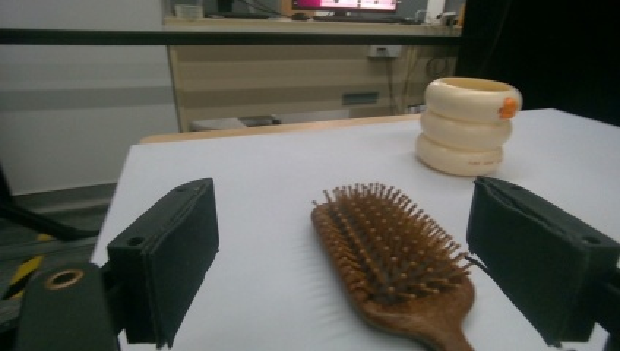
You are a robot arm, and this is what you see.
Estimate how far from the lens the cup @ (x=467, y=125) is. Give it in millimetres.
344mm.
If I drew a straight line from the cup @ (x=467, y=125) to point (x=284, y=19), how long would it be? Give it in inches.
53.4in.
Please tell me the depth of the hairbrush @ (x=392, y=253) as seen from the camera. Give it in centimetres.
20.2cm.
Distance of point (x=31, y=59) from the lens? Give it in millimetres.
1101mm.
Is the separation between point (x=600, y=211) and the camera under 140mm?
No.
